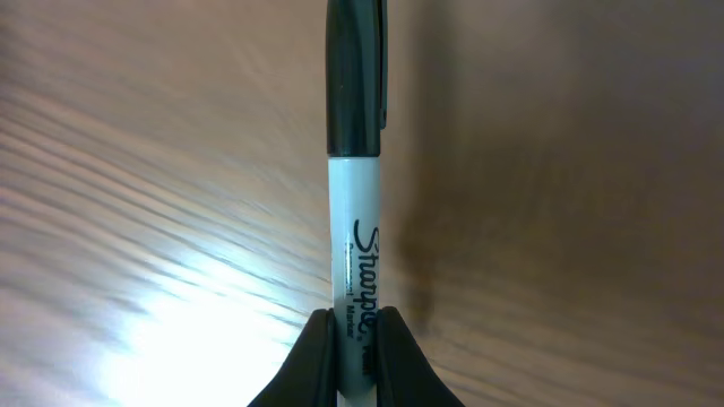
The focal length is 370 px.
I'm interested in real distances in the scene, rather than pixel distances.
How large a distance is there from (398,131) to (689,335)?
0.437 feet

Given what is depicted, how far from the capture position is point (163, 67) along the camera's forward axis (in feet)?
0.464

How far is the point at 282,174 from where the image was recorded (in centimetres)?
14.1

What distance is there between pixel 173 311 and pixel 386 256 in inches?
3.47

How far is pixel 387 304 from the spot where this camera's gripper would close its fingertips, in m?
0.049

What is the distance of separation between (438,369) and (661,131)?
0.122 meters

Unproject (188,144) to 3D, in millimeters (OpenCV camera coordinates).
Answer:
(-66, -23, 143)

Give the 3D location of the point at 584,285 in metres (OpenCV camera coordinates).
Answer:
(0.085, 0.032, 0.138)

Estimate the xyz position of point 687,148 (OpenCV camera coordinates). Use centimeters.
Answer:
(12.1, -2.0, 13.3)

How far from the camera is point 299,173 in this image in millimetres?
141

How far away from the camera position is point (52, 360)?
15.0 centimetres

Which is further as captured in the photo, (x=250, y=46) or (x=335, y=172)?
(x=250, y=46)

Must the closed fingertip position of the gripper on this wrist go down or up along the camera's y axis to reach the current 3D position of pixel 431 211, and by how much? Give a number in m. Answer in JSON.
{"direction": "up", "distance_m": 0.031}

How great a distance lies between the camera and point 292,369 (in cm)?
6.3

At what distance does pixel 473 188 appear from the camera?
13.8cm

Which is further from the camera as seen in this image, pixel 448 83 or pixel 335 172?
pixel 448 83

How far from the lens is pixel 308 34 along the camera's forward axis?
13.8cm

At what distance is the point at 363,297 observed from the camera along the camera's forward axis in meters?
0.080

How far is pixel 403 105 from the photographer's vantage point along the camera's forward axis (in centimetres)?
13.8

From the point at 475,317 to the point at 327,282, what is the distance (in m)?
0.059

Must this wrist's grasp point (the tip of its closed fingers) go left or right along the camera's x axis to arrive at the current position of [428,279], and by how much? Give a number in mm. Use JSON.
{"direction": "right", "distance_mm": 27}

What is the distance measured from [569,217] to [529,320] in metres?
0.042

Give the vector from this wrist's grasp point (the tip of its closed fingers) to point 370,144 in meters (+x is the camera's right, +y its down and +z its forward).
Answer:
(0.003, -0.048, -0.013)

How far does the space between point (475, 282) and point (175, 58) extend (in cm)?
14.4
